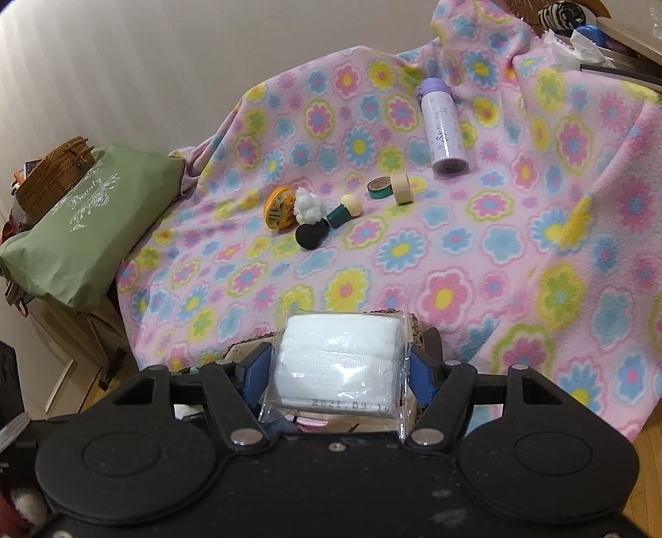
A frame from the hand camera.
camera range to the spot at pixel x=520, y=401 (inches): 2.6
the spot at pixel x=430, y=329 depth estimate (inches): 8.7
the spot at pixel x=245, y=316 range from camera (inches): 15.0
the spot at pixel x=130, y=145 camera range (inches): 27.3
